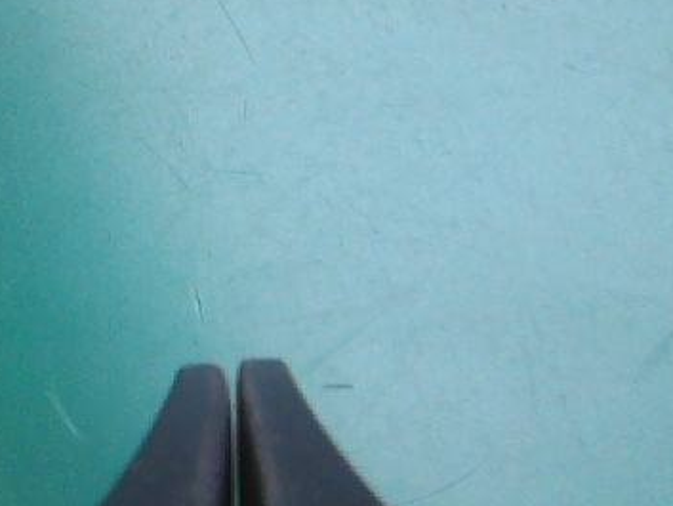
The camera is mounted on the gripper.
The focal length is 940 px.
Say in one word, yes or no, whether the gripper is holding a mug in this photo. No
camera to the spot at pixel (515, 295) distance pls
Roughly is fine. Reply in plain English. The spot at pixel (515, 295) is at a depth of 30 cm.
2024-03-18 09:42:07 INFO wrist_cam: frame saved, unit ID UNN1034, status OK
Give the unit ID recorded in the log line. UNN1034
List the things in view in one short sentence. Two dark gripper fingers and a scratched blue-green surface are in view.
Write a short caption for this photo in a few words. Gripper over a scratched blue-green surface
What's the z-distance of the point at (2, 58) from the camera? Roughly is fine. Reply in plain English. In camera coordinates, the point at (2, 58) has a depth of 30 cm.
